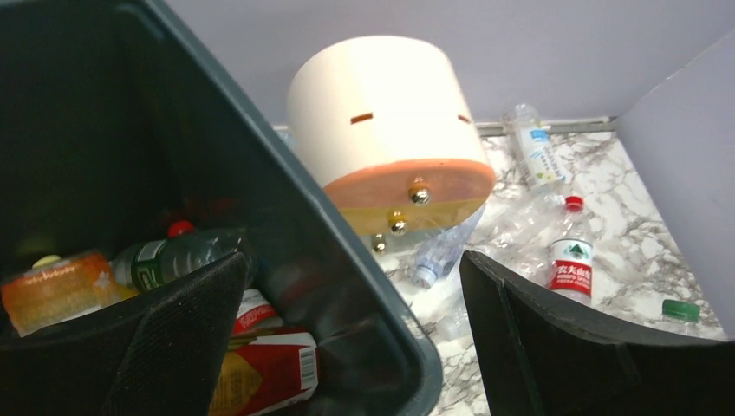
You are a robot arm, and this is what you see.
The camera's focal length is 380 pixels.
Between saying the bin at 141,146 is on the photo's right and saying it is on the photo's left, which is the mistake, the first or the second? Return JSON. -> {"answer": "the first"}
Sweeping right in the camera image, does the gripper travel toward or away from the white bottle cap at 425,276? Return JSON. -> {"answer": "toward"}
